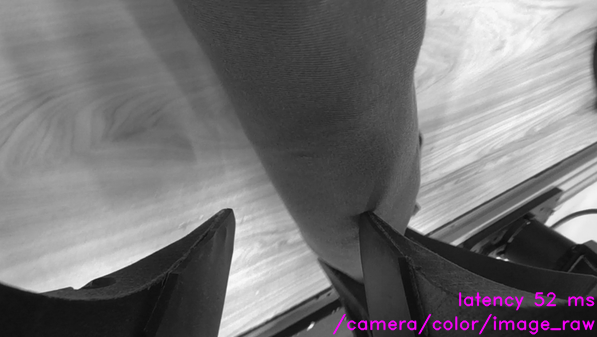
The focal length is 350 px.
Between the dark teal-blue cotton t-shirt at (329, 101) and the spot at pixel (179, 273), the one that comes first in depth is the spot at pixel (179, 273).
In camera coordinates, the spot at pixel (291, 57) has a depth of ten centimetres.
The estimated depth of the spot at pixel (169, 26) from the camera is twelve centimetres.
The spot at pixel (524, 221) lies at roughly forty-two centimetres from the camera.
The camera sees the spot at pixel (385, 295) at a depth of ten centimetres.
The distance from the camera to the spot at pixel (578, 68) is thirty-two centimetres.
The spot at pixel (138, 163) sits fourteen centimetres from the camera.
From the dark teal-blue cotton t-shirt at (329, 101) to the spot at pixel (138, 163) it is eight centimetres.
